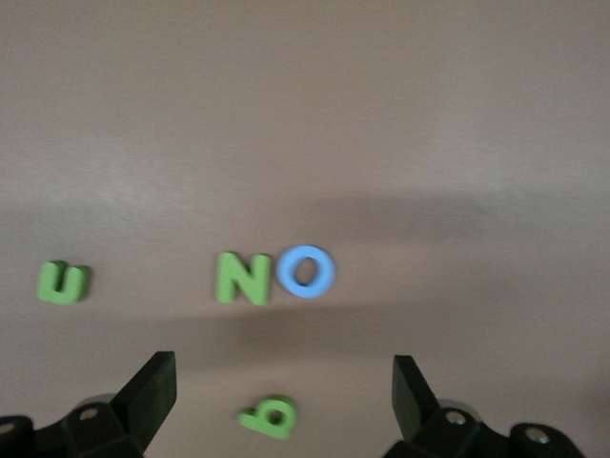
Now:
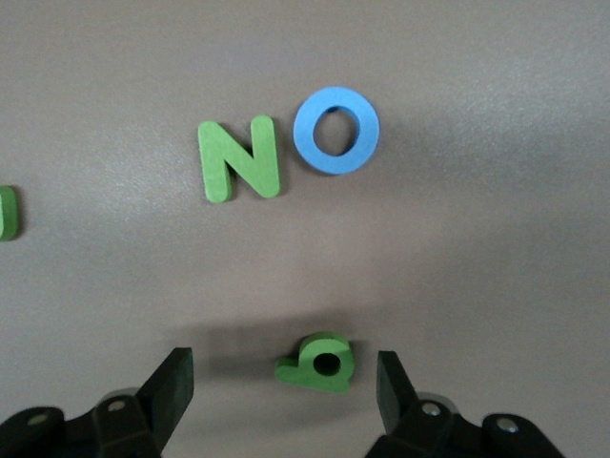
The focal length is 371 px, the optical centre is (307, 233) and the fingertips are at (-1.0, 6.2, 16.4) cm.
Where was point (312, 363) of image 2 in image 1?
[265, 415]
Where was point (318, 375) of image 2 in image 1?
[269, 424]
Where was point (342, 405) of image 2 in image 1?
[283, 448]
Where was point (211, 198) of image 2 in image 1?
[218, 299]
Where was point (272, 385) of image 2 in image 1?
[232, 427]
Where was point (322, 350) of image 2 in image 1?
[274, 408]
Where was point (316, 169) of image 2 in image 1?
[290, 292]
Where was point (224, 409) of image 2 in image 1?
[195, 439]
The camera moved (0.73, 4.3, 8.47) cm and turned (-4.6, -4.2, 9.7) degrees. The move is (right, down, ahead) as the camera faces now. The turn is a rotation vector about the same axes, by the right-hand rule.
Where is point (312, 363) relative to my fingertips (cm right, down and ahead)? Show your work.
Match in image 1: (265, 415)
Lens distortion: small, but the point shifts too little to triangulate reliably
Depth ≈ 15.6 cm
Right of the camera = (x − centre x) × depth / focal length = (312 − 307) × 15.6 / 371 = 0.2 cm
Down from the camera = (y − centre y) × depth / focal length = (363 − 233) × 15.6 / 371 = 5.5 cm
From the fingertips = (right, down, depth) − fingertips = (0.2, 5.5, 15.6) − (-1.0, 6.2, 16.4) = (1.2, -0.7, -0.8) cm
Is that point where the fingertips would close? yes
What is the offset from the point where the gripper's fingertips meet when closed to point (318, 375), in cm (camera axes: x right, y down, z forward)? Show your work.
Match in image 1: (269, 424)
Lens distortion: small, but the point shifts too little to triangulate reliably
Depth ≈ 15.7 cm
Right of the camera = (x − centre x) × depth / focal length = (318 − 307) × 15.7 / 371 = 0.5 cm
Down from the camera = (y − centre y) × depth / focal length = (375 − 233) × 15.7 / 371 = 6.0 cm
From the fingertips = (right, down, depth) − fingertips = (0.5, 6.0, 15.7) − (-1.0, 6.2, 16.4) = (1.5, -0.2, -0.7) cm
Is that point where the fingertips would close? yes
